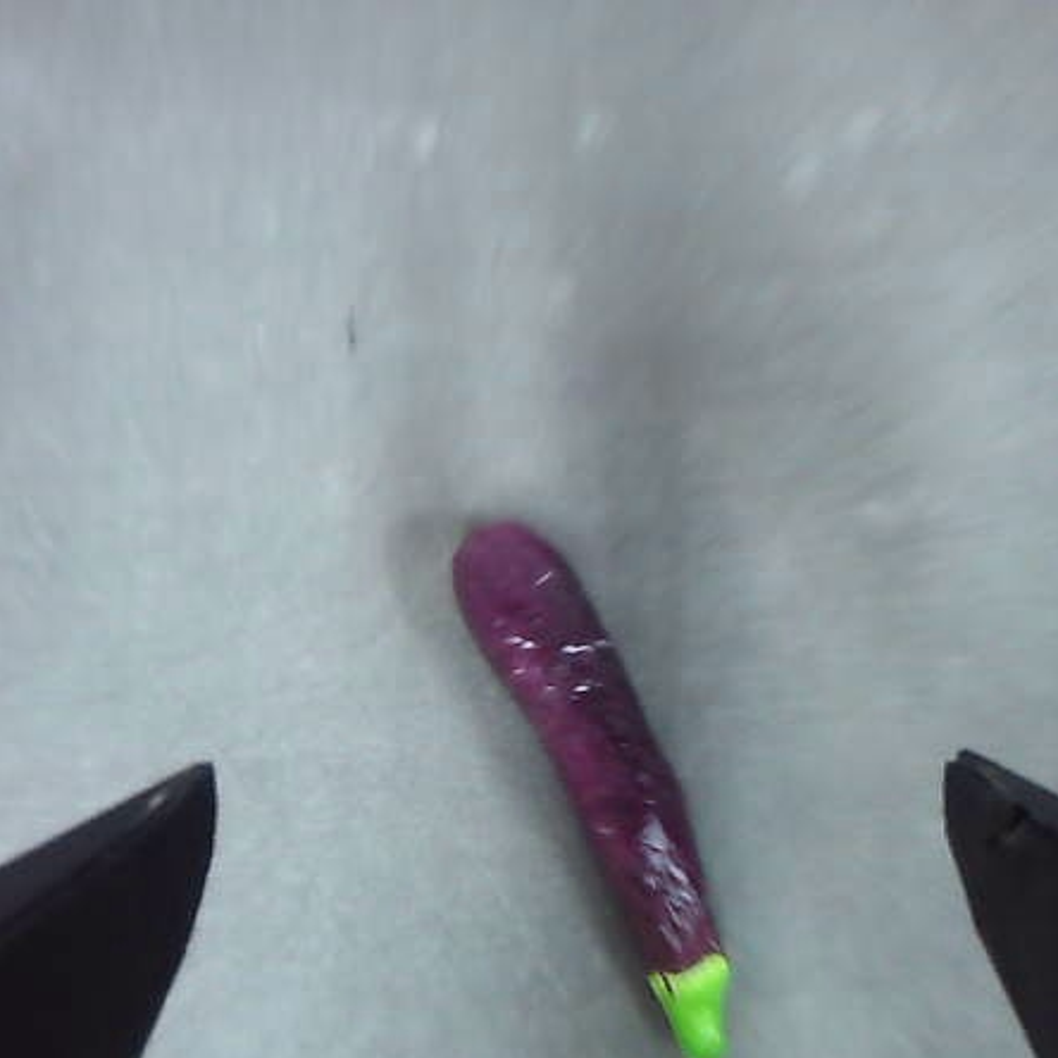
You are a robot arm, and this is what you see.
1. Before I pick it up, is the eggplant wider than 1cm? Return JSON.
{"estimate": true}
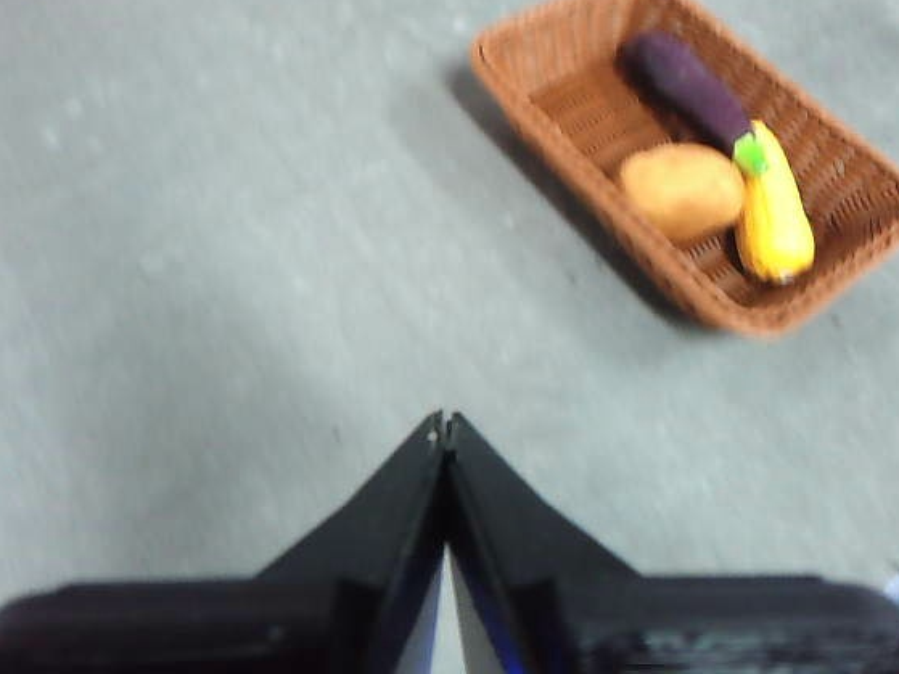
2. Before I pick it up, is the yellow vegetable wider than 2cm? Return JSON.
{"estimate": true}
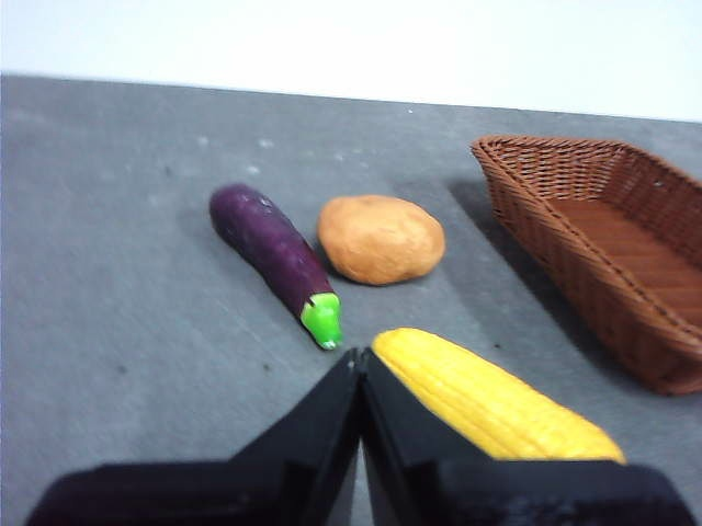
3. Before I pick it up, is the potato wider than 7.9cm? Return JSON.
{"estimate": false}
